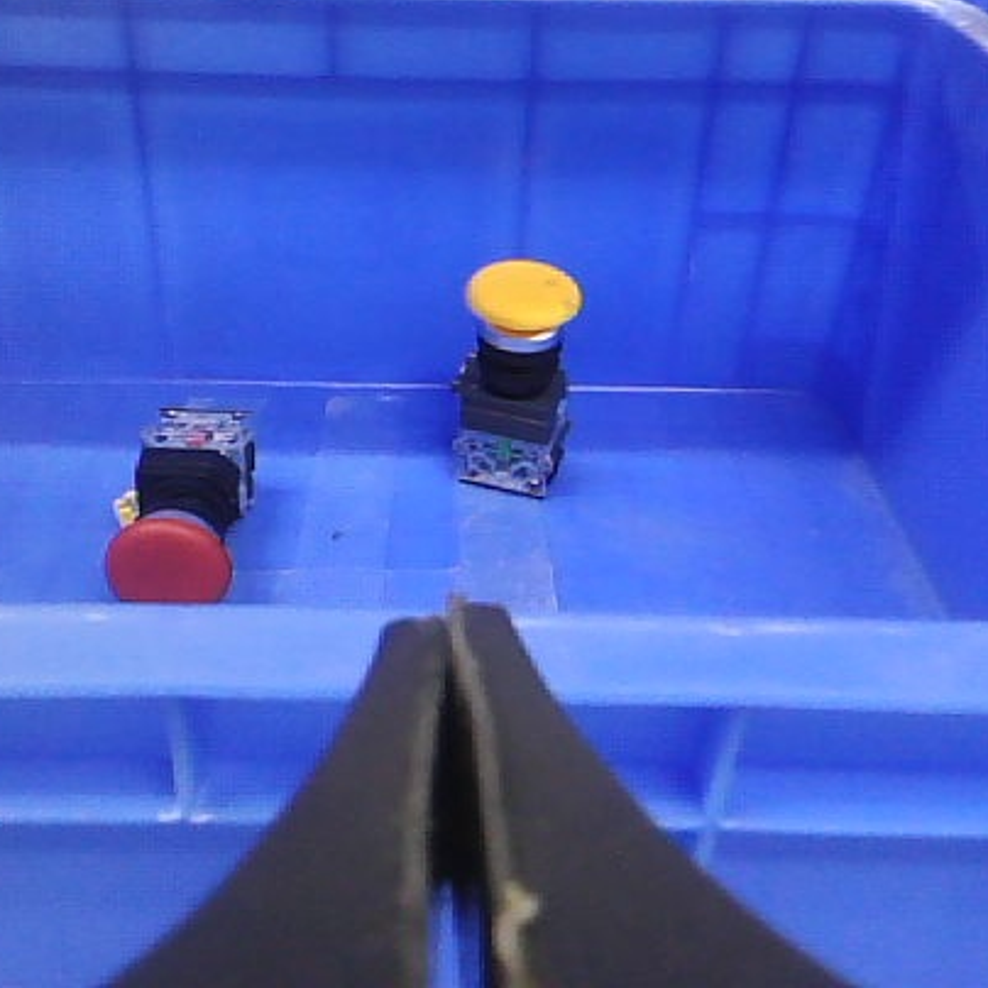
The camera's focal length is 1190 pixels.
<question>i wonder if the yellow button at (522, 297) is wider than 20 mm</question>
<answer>yes</answer>
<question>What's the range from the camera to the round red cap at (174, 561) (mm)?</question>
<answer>about 346 mm</answer>
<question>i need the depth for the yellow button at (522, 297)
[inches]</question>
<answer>about 14.9 in</answer>
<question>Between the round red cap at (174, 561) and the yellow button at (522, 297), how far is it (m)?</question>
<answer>about 0.133 m</answer>
